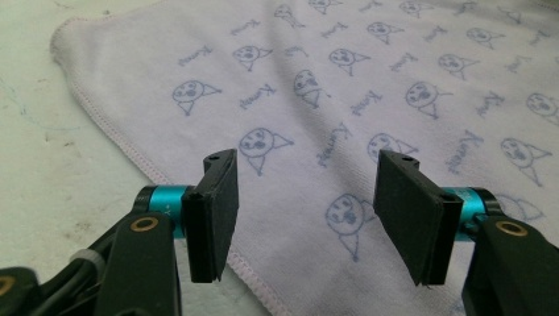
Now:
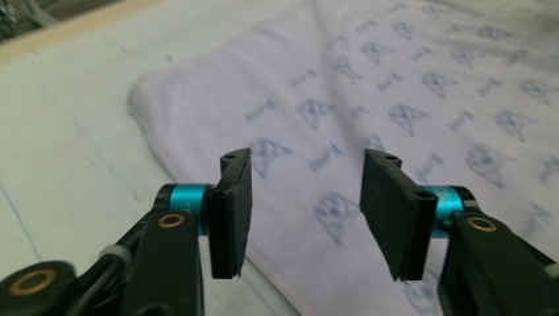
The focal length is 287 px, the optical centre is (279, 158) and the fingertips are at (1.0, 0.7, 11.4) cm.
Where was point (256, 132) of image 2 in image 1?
[187, 74]
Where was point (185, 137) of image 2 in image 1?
[110, 80]
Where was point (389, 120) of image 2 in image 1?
[329, 62]
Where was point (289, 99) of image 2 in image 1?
[227, 45]
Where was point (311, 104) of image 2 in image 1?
[250, 50]
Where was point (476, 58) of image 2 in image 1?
[425, 9]
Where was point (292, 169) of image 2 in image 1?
[219, 106]
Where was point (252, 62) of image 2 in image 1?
[193, 14]
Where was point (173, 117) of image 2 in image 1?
[99, 62]
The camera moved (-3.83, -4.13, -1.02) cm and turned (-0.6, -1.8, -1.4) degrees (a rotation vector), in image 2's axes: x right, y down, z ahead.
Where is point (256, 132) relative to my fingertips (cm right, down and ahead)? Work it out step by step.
Match in image 1: (187, 74)
Lens distortion: small
Corrected for the turn = (187, 74) rotated by (0.6, 1.8, 1.4) degrees = (199, 69)
Disparity in y = 69 - 132 = -63 px
Pixels from centre = 69 - 158 = -89 px
Depth = (focal length * move down - pixels from centre * move ahead) / disparity = (287 * (-4.13) - (-89) * (-1.02)) / (-63) = (-1185.31 - 90.78) / (-63) = -1276.09 / (-63) = 20.3 cm
Right of the camera = (x - centre x) * depth / focal length = (256 - 279) * 20.3 / 287 = -1.6 cm
Down from the camera = (y - centre y) * depth / focal length = (132 - 158) * 20.3 / 287 = -1.8 cm
Offset = (right, down, depth) - fingertips = (-1.6, -1.8, 20.3) - (1.0, 0.7, 11.4) = (-2.6, -2.5, 8.9) cm
Is that point where the fingertips would close? no
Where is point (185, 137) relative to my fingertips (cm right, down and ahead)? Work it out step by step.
Match in image 1: (110, 80)
Lens distortion: small
Corrected for the turn = (110, 80) rotated by (0.6, 1.8, 1.4) degrees = (123, 74)
Disparity in y = 74 - 137 = -63 px
Pixels from centre = 74 - 158 = -84 px
Depth = (focal length * move down - pixels from centre * move ahead) / disparity = (287 * (-4.13) - (-84) * (-1.02)) / (-63) = (-1185.31 - 85.68) / (-63) = -1270.99 / (-63) = 20.2 cm
Right of the camera = (x - centre x) * depth / focal length = (185 - 279) * 20.2 / 287 = -6.6 cm
Down from the camera = (y - centre y) * depth / focal length = (137 - 158) * 20.2 / 287 = -1.5 cm
Offset = (right, down, depth) - fingertips = (-6.6, -1.5, 20.2) - (1.0, 0.7, 11.4) = (-7.6, -2.2, 8.8) cm
Is that point where the fingertips would close? no
